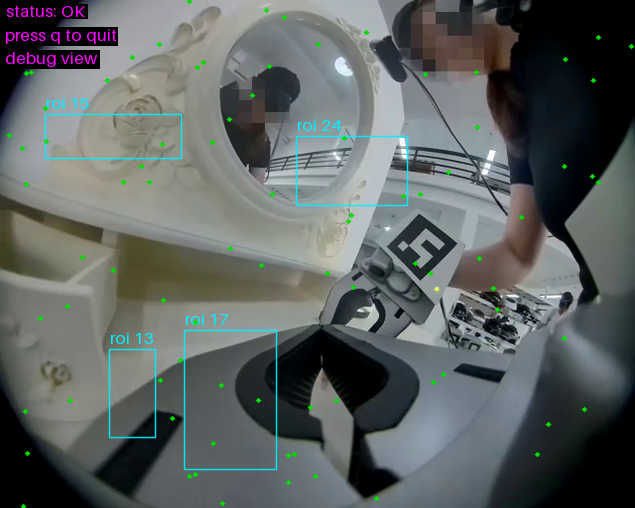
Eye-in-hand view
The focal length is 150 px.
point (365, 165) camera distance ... 0.473 meters
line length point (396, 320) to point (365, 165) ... 0.512 meters
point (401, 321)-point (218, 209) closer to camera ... point (401, 321)
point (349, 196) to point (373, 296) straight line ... 0.384 meters
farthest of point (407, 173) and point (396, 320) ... point (407, 173)
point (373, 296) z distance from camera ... 0.170 meters
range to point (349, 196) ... 0.470 meters
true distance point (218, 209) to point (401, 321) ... 0.302 meters
